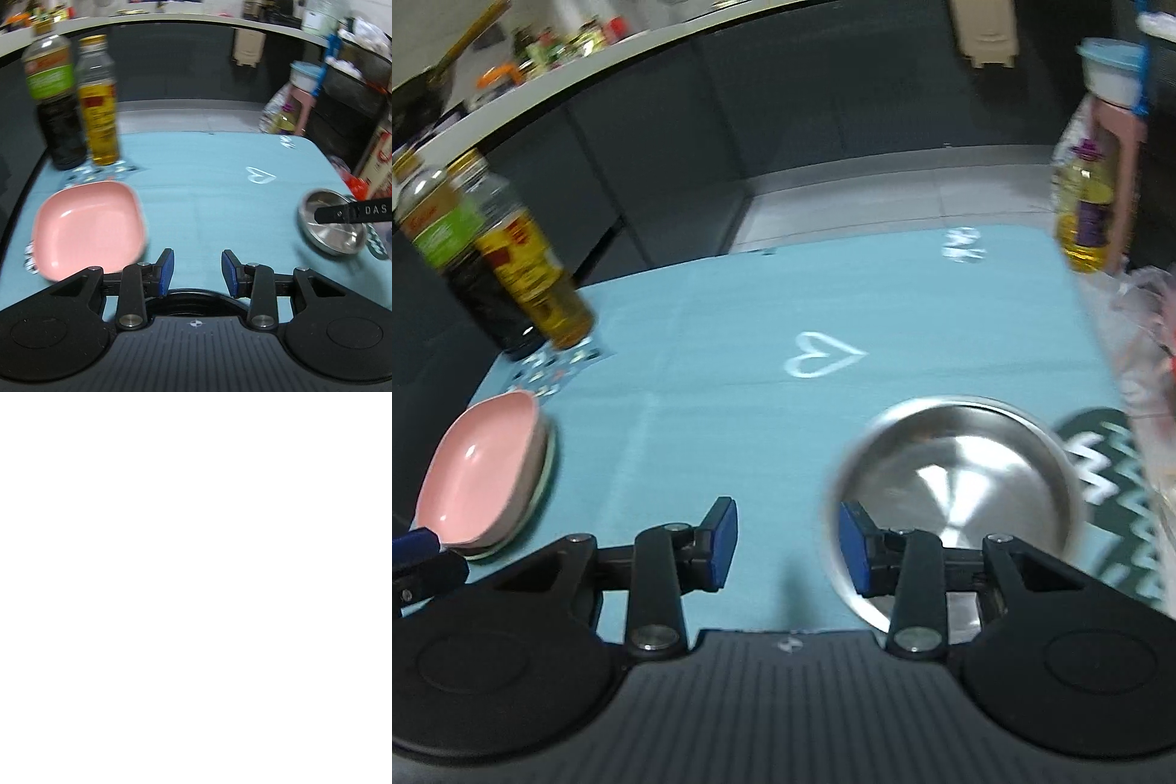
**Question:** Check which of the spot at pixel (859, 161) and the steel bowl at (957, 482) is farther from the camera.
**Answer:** The spot at pixel (859, 161)

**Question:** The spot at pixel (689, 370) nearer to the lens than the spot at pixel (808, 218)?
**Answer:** Yep

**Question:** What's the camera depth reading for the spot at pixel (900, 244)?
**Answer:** 362 millimetres

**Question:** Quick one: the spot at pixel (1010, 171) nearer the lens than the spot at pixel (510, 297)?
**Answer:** Nope

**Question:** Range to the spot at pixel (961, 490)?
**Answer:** 214 millimetres

